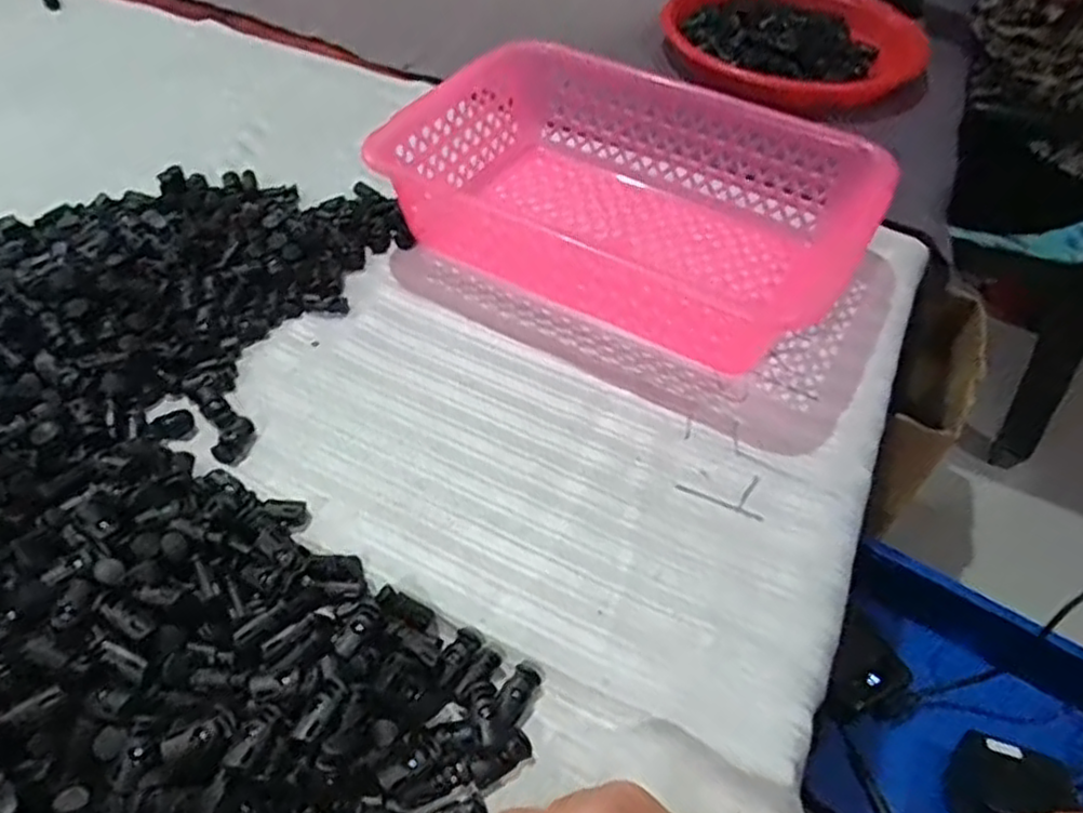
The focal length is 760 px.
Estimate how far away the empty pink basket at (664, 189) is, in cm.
48.4
